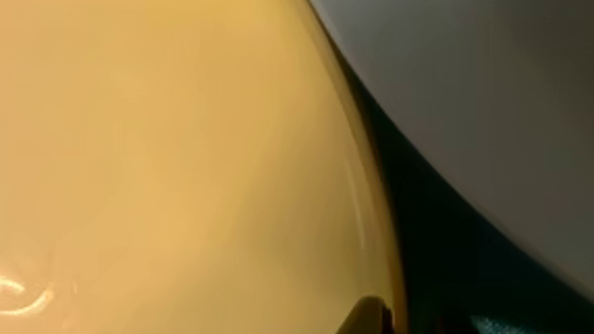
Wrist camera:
### Estimate how far pixel 349,104 lies from pixel 63,264 in the physical scene. Give it in mm.
69

### From this vantage point, how far off is pixel 13,322 (mm)?
148

### Let me know the depth of pixel 576,326. Give it in mm.
97

### Estimate the camera's range to pixel 408,40. Give it in mm.
85

### Check whether pixel 553,75 lies at a greater depth than pixel 63,264. Yes or no?
no

